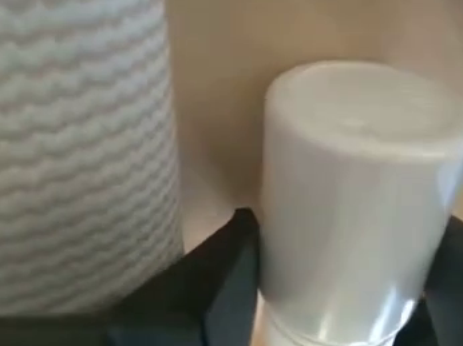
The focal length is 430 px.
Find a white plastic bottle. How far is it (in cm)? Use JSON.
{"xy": [355, 214], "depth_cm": 7.4}
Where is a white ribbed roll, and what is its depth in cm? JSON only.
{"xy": [15, 116], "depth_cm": 4.9}
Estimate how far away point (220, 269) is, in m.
0.07
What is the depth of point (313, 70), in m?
0.09
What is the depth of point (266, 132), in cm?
8.1
